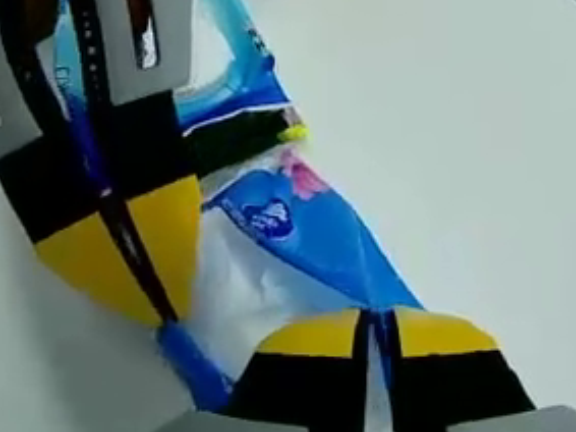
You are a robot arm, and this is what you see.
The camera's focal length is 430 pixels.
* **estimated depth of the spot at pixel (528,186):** 20.1cm
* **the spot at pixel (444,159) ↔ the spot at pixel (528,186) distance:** 4.8cm
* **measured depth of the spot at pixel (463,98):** 22.5cm
